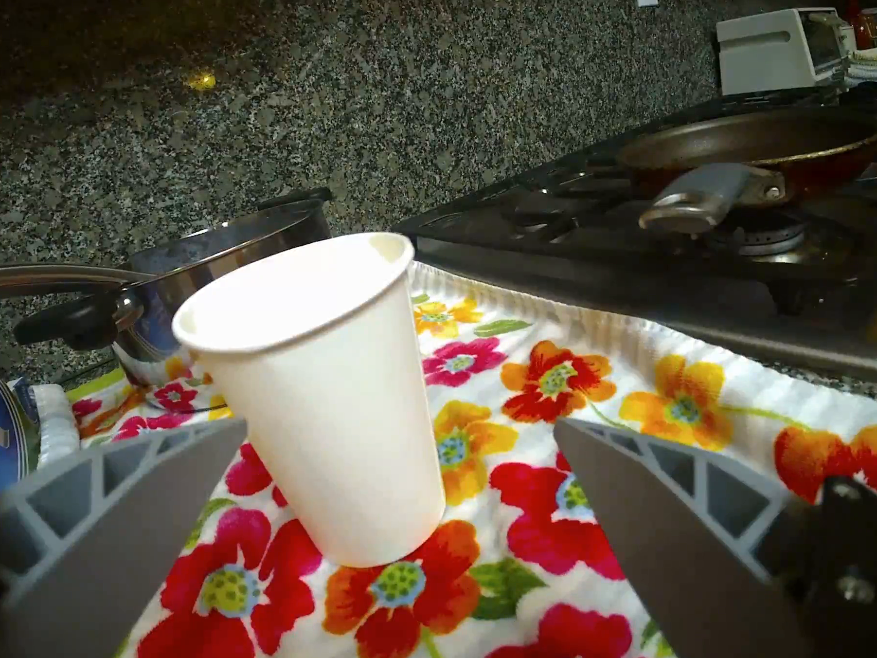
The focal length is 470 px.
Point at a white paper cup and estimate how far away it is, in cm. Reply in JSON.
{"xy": [305, 337], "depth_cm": 12.2}
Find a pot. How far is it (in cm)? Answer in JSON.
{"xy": [128, 306], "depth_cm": 28.2}
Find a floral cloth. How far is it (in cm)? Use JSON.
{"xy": [504, 651], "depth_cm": 12.5}
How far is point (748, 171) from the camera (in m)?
0.212
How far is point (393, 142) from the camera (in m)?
0.642
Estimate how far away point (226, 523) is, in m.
0.209
